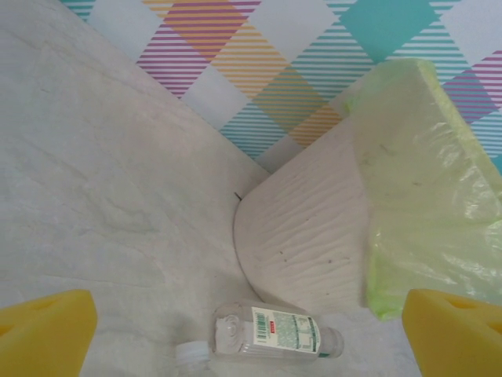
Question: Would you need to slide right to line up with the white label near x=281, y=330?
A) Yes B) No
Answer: A

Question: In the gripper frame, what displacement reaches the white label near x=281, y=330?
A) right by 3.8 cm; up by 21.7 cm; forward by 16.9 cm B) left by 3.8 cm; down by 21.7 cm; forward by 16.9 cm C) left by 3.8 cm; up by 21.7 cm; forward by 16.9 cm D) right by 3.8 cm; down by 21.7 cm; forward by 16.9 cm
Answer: D

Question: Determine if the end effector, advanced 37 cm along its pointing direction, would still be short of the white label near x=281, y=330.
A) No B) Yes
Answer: A

